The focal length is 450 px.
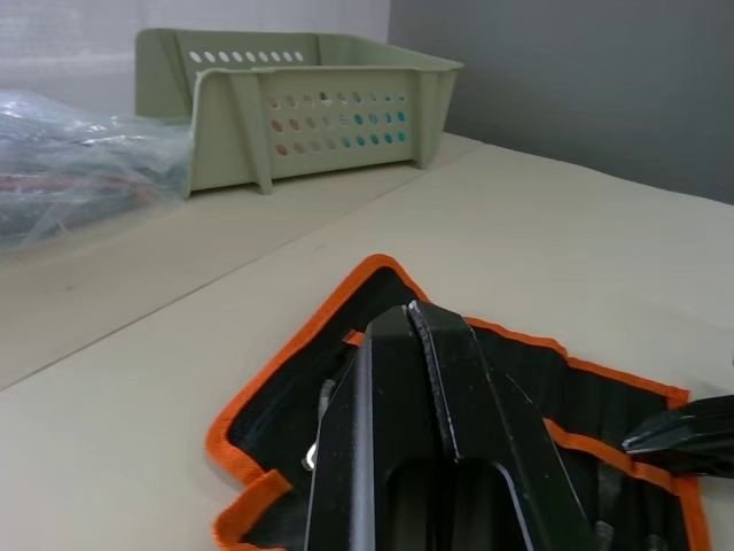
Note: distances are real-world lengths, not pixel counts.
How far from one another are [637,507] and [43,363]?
0.269m

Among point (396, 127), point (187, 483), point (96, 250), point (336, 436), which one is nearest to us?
point (336, 436)

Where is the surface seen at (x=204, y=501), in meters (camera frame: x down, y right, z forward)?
(0.080, -0.057, 0.153)

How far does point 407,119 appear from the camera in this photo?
47.1 cm

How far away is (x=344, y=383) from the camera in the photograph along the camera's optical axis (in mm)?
71

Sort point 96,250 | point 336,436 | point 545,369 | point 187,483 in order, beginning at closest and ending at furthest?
1. point 336,436
2. point 187,483
3. point 545,369
4. point 96,250

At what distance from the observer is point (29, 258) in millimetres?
286

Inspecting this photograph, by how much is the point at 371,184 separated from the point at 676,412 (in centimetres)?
32.3

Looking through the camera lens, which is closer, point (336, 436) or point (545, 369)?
point (336, 436)

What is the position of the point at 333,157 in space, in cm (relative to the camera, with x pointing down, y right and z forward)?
(-11.2, -3.5, 44.3)

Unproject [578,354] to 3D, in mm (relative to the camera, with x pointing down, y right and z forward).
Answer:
(45, 114, 241)

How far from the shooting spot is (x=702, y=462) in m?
0.184

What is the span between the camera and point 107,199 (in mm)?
331

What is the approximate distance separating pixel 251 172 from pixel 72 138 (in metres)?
0.140

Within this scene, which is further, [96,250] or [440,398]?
[96,250]

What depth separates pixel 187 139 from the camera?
0.368 meters

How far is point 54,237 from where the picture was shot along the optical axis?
1.006ft

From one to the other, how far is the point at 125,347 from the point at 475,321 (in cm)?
18.6

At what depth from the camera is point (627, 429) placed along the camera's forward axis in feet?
0.668

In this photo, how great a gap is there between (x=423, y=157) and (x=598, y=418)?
0.346 metres

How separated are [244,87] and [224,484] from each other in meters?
0.302

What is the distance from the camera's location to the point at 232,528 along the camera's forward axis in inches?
5.84
